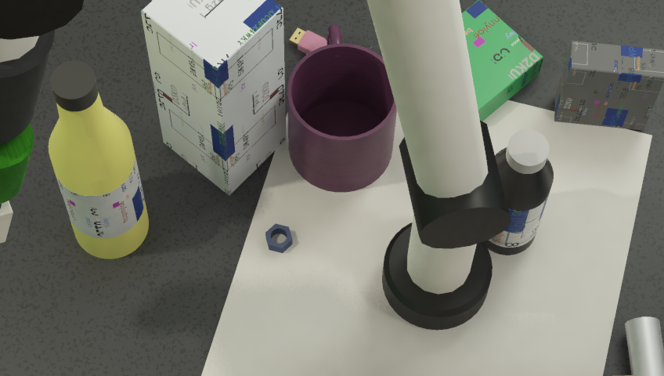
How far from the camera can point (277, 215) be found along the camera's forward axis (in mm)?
1243

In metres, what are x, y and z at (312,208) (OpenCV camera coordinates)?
(-0.015, 0.017, 1.246)

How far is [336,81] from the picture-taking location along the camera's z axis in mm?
1257

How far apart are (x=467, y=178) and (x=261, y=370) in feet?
0.89

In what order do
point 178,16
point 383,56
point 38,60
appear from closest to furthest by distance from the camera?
point 38,60 → point 383,56 → point 178,16

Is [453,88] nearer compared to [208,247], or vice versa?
[453,88]

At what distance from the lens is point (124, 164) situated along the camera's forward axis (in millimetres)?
1109

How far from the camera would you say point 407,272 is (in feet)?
3.89

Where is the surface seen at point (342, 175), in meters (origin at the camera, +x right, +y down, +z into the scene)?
(0.008, -0.010, 1.225)

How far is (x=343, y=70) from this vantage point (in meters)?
1.24

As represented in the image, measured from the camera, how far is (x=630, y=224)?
4.084 ft

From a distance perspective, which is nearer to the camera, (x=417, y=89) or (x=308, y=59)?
(x=417, y=89)

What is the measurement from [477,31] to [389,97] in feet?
0.37

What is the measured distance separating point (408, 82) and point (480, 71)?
40.0 cm

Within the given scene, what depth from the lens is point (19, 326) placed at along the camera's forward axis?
3.933 ft

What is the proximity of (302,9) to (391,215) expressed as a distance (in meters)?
0.21

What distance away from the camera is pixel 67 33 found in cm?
131.7
